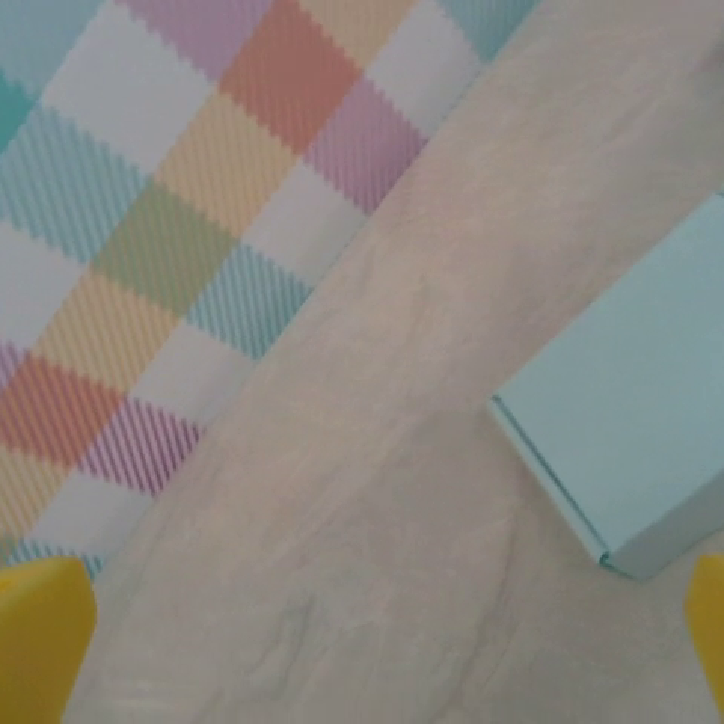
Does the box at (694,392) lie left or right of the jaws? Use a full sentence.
Relative to my fingers, the box at (694,392) is on my right.
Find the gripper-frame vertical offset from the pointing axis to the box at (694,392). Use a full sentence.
The gripper's vertical error to the box at (694,392), expressed in its own frame, is 1.7 inches down.
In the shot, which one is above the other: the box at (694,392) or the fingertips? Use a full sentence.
The box at (694,392) appears above the fingertips in the shot.
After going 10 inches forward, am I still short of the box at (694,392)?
nope
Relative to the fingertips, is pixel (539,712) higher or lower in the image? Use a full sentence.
Pixel (539,712) is lower in the image.
